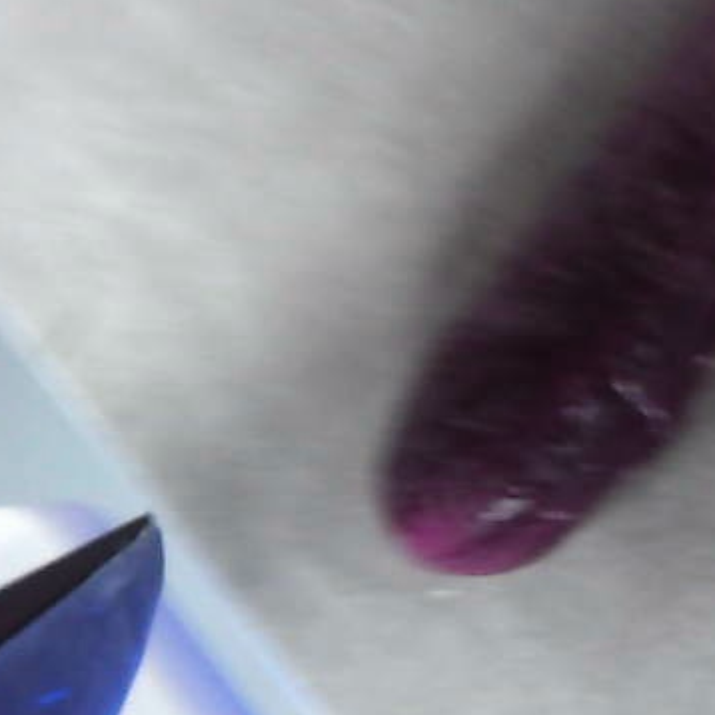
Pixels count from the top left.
> Can you tell me how I should move the hand, sideways, vertically and forward or back, to get to the eggplant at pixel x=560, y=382?
Right: 0.015 m, up: 0.017 m, forward: 0.020 m.
